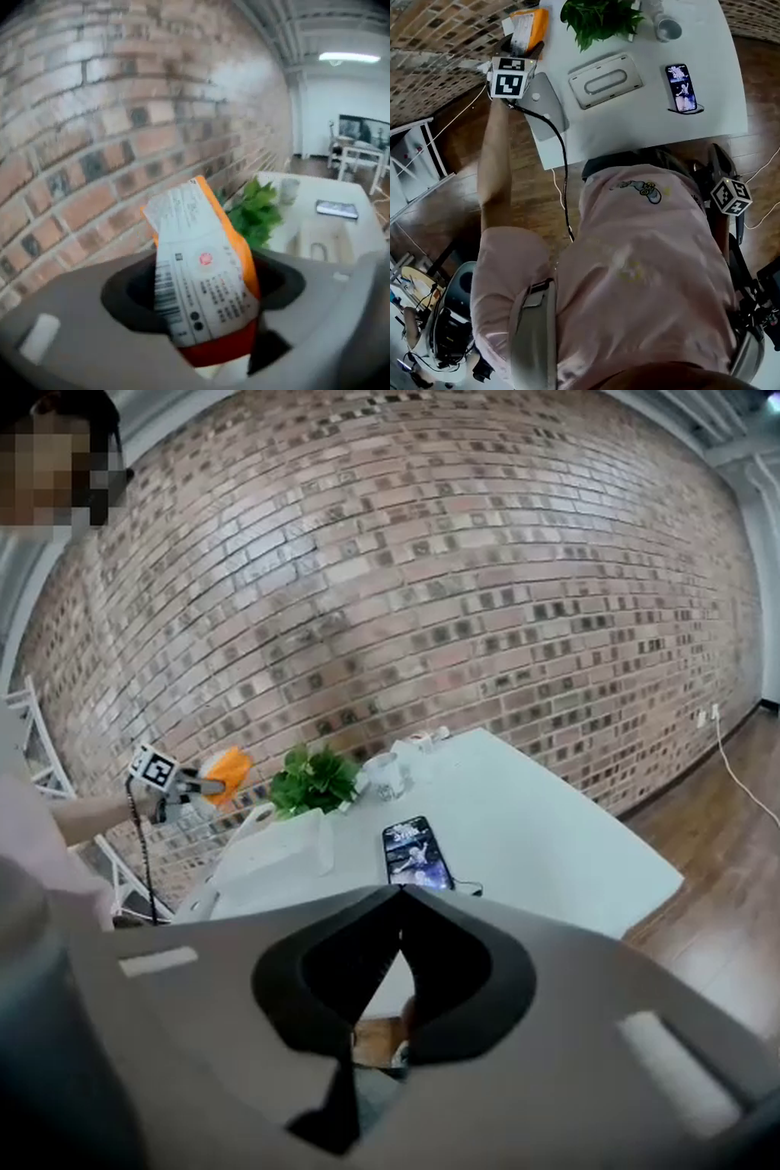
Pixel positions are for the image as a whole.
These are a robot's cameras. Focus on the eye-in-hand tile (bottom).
Which object, the point at (429, 875) or the brick wall seen at (425, 588), has more distance to the camera?
the brick wall seen at (425, 588)
Depth comparison between the point at (448, 718) and the point at (375, 605): which is farther?
the point at (448, 718)
what is distance between the point at (448, 718) and the brick wall seen at (425, 588)
35.7 cm
Not the pixel distance, the real one: how far is the point at (429, 875) from the point at (572, 689)?
76.3 cm
